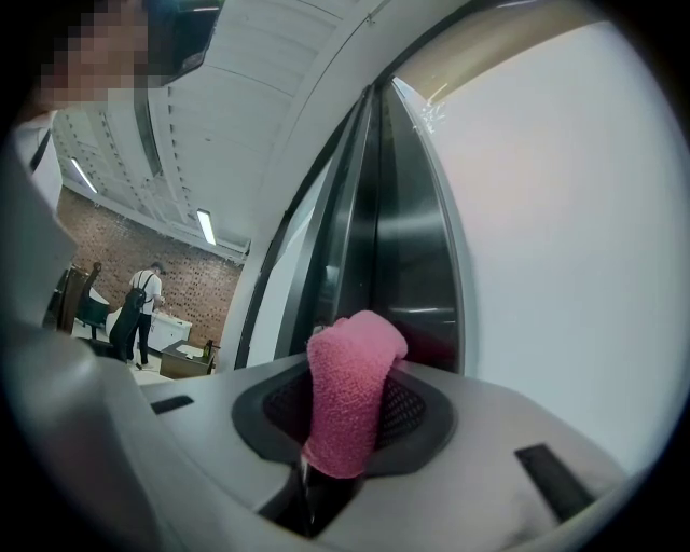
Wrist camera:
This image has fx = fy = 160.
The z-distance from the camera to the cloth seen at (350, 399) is 74 mm.
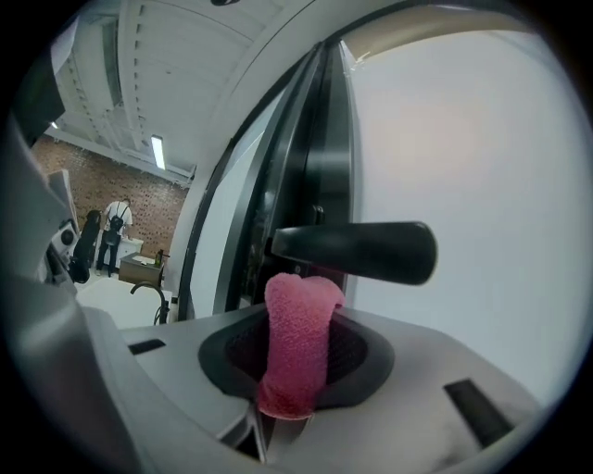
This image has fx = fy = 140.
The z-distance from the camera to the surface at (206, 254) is 892 mm.
